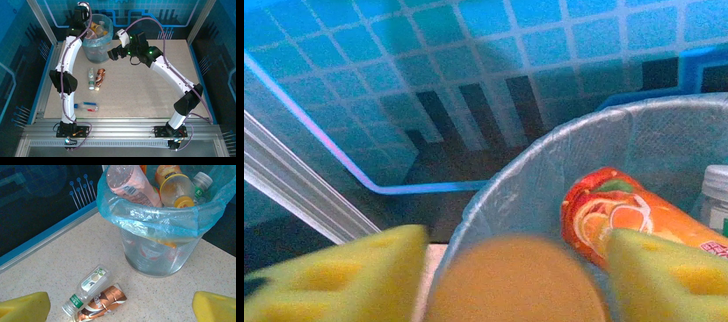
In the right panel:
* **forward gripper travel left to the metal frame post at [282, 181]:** 0.26 meters
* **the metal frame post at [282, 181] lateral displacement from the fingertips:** Left 0.28 meters
